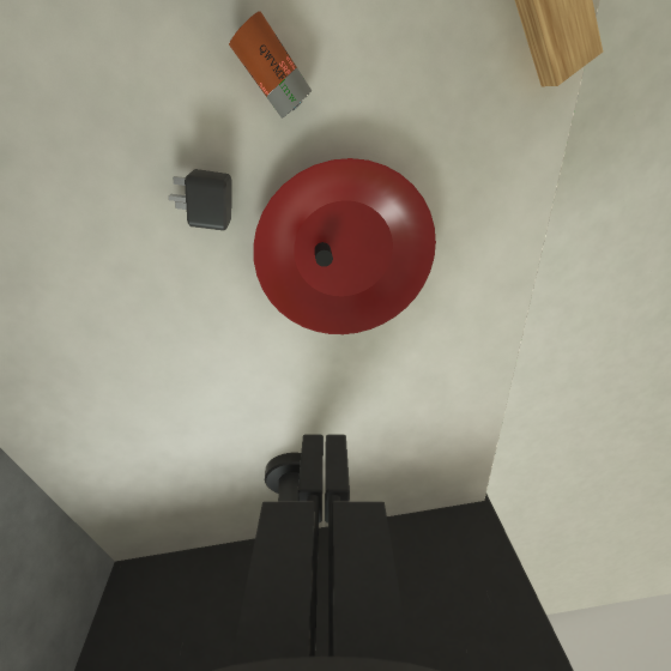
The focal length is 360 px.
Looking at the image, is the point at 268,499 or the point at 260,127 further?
the point at 268,499

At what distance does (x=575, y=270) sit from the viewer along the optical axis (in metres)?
1.385

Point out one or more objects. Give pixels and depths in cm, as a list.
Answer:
- plate [360, 239]: 38.4 cm
- charger [205, 199]: 31.2 cm
- cap [322, 254]: 36.5 cm
- battery [270, 65]: 27.1 cm
- block [560, 36]: 28.7 cm

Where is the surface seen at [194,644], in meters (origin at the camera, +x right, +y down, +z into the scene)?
(-0.229, 0.502, 0.582)

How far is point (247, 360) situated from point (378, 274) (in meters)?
0.199

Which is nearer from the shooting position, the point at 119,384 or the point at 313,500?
the point at 313,500

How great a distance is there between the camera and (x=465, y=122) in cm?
33.6

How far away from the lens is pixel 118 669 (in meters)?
0.566

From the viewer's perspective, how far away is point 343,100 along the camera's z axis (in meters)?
0.316

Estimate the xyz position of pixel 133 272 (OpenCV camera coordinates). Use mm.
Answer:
(-216, -67, 383)

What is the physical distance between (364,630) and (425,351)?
0.438 metres

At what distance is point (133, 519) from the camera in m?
0.632

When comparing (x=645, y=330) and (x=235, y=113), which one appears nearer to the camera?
(x=235, y=113)

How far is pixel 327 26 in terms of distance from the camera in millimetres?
287

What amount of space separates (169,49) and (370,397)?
43.9 centimetres

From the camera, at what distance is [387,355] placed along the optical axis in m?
0.484

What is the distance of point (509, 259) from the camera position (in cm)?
42.2

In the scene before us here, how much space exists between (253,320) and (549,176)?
359 millimetres
